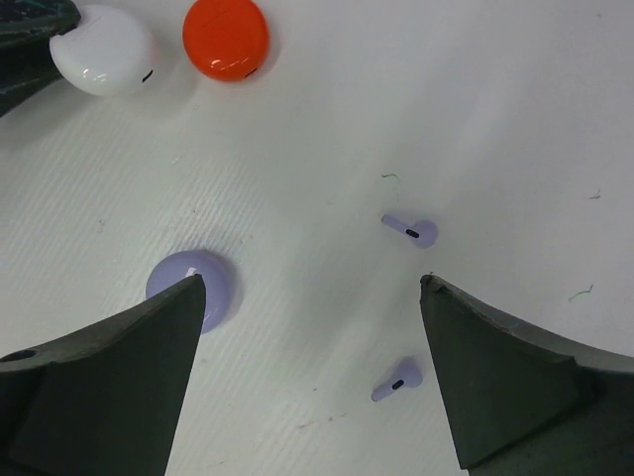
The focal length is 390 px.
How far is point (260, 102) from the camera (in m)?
0.231
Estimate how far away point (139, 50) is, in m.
0.201
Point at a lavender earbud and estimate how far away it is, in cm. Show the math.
Location: (408, 376)
Opposite edges: (372, 391), (418, 368)
Size in pixels = sqrt((418 - 372)^2 + (391 - 368)^2) = 51 px
Real size: about 3.1 cm
Distance from the camera = focal length * real size / size in pixels = 390 * 3.1 / 51 = 23.7 cm
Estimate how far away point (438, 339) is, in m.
0.129
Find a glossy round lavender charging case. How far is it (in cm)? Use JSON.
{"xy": [181, 265], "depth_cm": 21.9}
